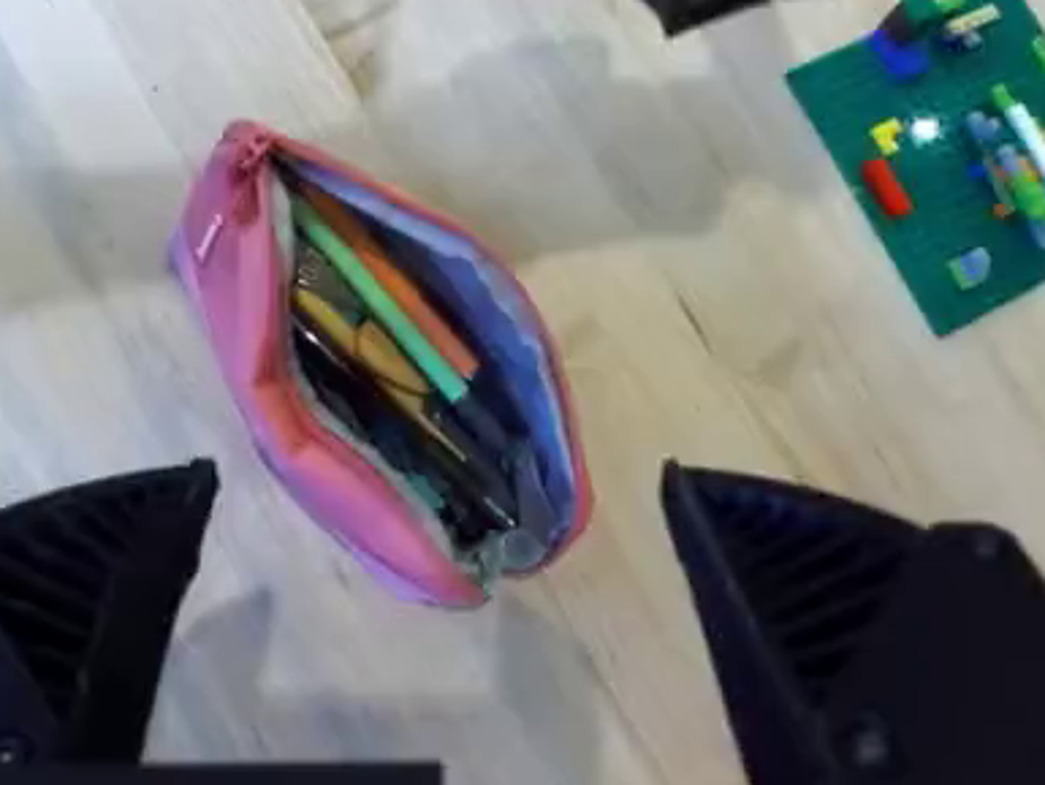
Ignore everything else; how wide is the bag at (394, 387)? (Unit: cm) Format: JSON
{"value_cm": 12}
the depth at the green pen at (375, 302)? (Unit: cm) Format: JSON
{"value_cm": 42}
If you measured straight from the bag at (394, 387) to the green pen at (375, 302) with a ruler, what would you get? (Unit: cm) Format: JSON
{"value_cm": 4}
